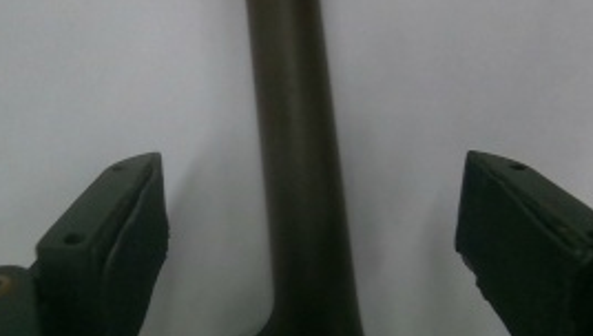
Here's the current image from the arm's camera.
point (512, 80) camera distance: 13.6 cm
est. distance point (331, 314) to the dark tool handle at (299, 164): 3.4 cm
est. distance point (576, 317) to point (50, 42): 12.9 cm
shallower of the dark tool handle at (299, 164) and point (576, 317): Point (576, 317)
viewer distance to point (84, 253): 6.2 cm
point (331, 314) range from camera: 10.7 cm
